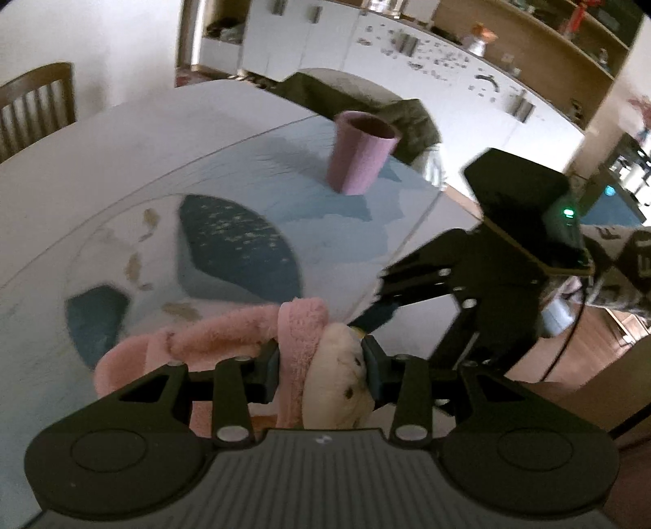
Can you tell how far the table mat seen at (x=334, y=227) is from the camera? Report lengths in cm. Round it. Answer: It's about 37 centimetres away.
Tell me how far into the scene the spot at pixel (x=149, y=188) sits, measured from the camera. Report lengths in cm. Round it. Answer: It's roughly 33 centimetres from the lens.
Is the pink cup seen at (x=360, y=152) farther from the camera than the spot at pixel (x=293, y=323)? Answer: yes
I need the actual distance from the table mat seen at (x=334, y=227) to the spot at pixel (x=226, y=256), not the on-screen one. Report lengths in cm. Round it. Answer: The distance is about 14 centimetres.
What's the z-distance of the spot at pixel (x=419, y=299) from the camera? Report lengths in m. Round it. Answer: The camera is 0.23 metres from the spot at pixel (x=419, y=299).
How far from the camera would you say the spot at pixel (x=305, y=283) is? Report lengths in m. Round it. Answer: The depth is 0.31 metres.
